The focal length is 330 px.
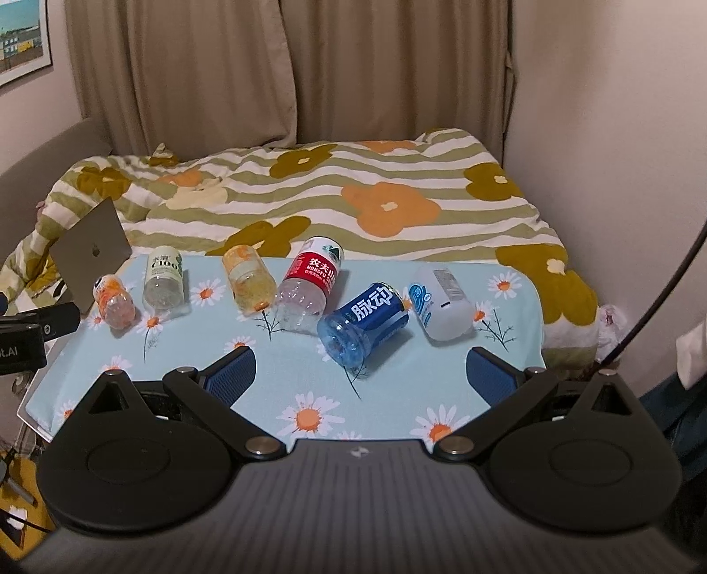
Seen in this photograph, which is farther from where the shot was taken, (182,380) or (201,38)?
(201,38)

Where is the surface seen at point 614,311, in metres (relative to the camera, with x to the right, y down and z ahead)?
(0.665, 0.106, 0.660)

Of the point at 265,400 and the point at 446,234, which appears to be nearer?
the point at 265,400

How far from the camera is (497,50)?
3.547 ft

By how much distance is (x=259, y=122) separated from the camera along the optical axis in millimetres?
1353

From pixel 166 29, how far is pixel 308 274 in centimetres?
158.0

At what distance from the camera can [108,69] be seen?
3.539 ft

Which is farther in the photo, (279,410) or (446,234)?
(446,234)

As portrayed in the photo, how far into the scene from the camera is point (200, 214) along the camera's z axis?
3.227ft

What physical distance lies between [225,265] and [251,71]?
119.4 centimetres

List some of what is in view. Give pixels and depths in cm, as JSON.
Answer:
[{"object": "red-label cup", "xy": [309, 283], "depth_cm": 38.2}, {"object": "orange-pink cup", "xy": [114, 301], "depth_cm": 37.3}, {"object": "white cup", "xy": [440, 303], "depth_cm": 34.9}]

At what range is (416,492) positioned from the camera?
4.4cm

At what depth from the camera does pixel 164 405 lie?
7.8cm

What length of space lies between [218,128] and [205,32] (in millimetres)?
498

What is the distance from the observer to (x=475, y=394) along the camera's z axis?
319 mm

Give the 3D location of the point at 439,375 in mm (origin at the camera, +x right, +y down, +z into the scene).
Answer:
(89, 114, 342)

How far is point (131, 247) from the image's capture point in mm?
907

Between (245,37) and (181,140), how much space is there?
2.217 ft
